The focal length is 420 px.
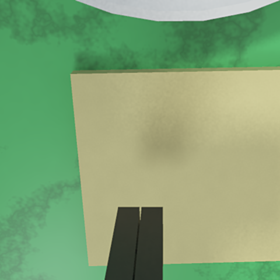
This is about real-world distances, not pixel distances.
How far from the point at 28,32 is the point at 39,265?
11.9cm

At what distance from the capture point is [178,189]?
7.71 inches

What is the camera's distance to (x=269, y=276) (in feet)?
0.727

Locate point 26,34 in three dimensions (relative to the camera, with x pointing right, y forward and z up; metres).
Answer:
(-0.047, 0.178, 0.044)

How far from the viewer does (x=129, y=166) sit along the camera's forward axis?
0.192 metres

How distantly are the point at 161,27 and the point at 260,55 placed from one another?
44mm

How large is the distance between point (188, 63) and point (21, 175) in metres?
0.094

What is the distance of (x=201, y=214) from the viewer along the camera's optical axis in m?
0.200

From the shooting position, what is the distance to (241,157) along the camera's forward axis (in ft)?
0.620

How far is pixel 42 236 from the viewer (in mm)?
215

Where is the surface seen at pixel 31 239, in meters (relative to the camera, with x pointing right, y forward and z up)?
(-0.055, 0.216, -0.050)

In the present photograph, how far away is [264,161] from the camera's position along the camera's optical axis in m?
0.189

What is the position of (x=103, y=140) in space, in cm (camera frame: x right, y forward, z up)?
(-1.6, 18.8, 0.0)

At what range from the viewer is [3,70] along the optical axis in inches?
7.25

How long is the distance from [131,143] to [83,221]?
0.170 feet

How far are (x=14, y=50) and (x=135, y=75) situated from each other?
0.052 metres

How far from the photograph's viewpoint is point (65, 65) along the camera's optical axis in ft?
0.599
